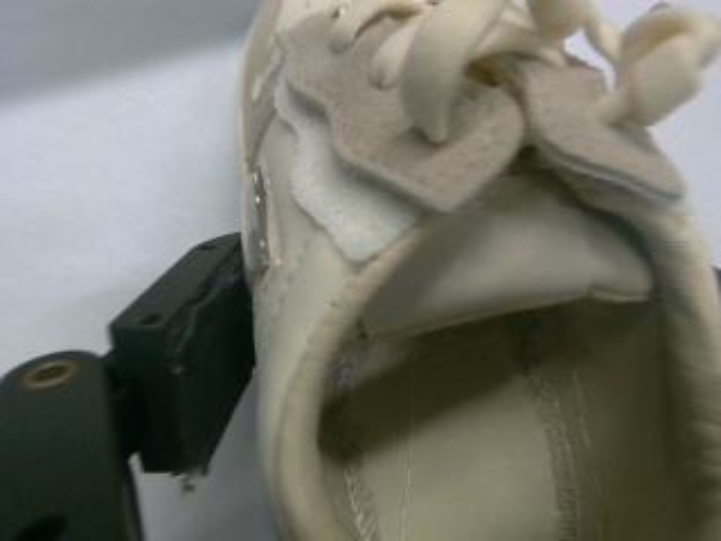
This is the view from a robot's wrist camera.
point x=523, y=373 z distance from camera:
4 inches
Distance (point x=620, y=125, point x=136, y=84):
5 inches
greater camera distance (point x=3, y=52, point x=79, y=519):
point x=3, y=52
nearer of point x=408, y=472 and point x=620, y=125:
point x=620, y=125
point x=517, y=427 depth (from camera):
4 inches
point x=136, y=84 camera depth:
5 inches
